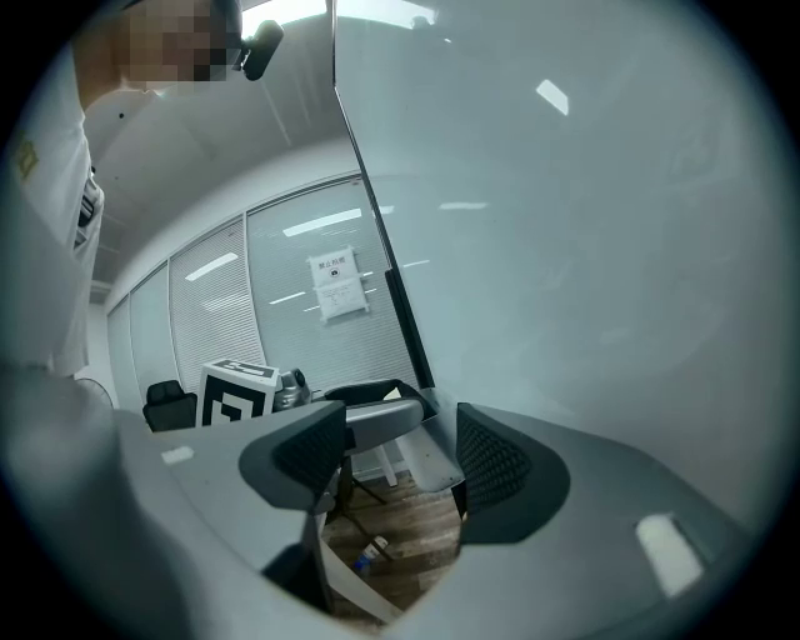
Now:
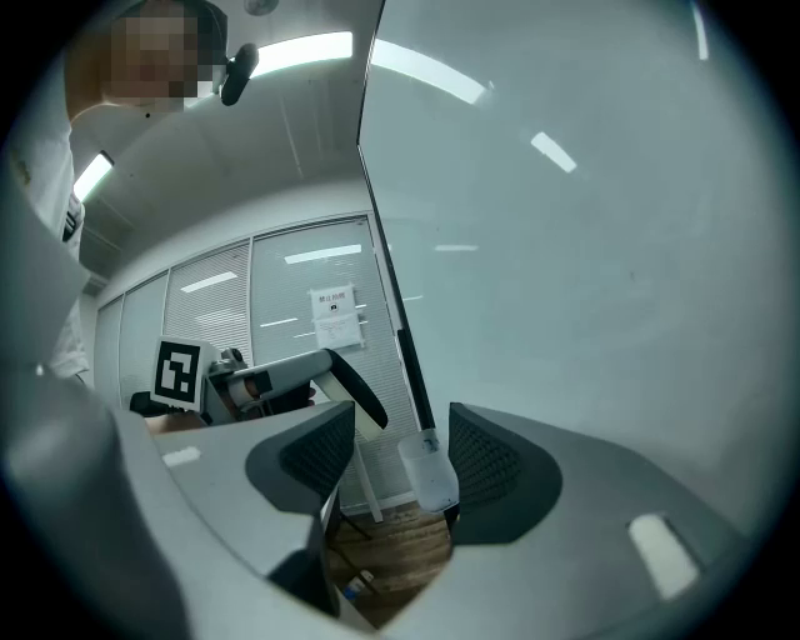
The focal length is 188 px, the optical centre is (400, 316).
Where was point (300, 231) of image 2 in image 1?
[293, 199]
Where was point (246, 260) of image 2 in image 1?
[242, 237]
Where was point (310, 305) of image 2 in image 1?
[310, 274]
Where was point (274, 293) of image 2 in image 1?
[273, 265]
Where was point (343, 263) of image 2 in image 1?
[341, 228]
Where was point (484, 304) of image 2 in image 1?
[479, 174]
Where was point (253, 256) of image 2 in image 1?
[248, 232]
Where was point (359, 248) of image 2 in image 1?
[358, 211]
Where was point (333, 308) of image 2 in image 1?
[333, 273]
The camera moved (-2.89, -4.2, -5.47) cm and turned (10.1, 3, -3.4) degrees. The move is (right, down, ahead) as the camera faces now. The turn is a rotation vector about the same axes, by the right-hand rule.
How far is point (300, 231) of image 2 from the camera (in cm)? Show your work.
Same point in image 1: (293, 199)
Lens distortion: too large to triangulate
Depth by eye ~ 140.2 cm
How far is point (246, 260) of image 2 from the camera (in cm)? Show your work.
Same point in image 1: (242, 237)
Lens distortion: too large to triangulate
Depth by eye ~ 127.7 cm
